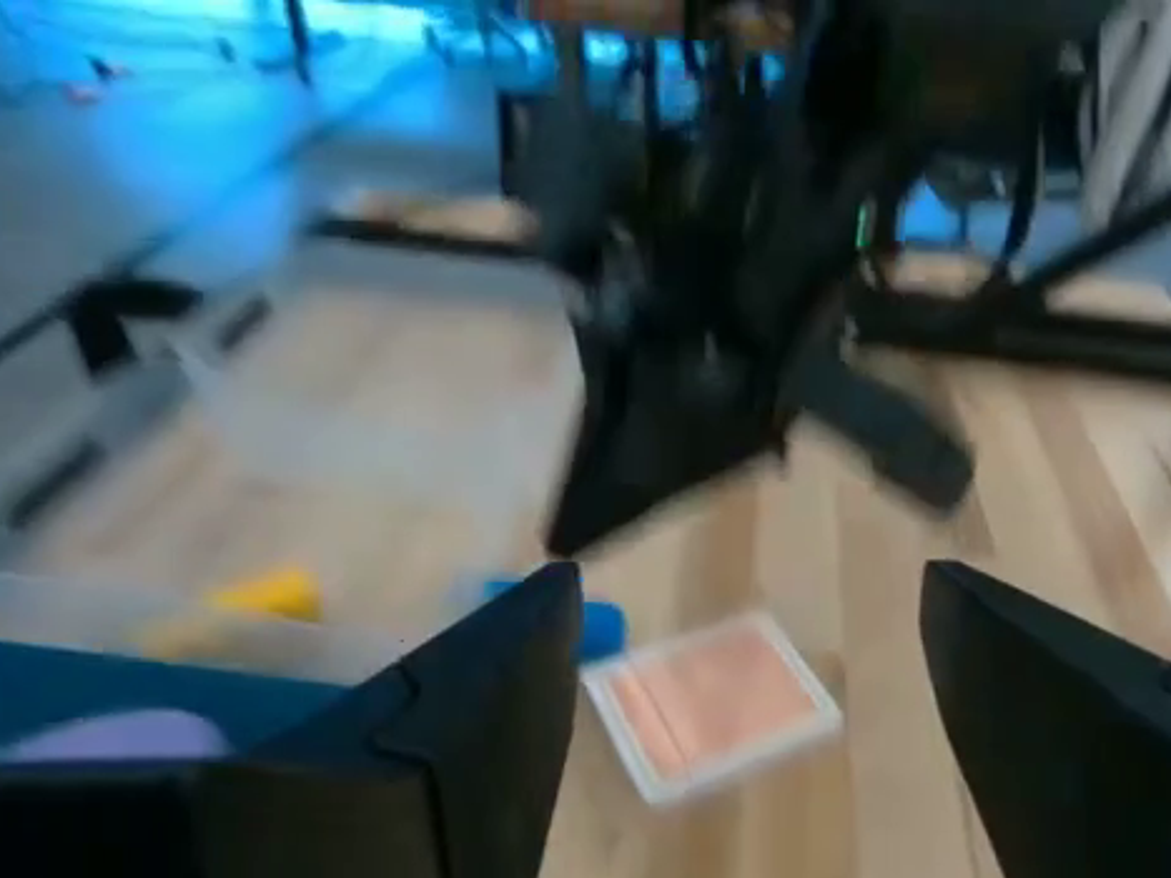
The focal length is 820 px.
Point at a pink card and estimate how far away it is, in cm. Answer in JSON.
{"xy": [710, 703], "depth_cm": 35.2}
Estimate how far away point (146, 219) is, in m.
2.631
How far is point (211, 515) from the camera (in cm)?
41.8
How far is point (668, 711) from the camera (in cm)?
34.9
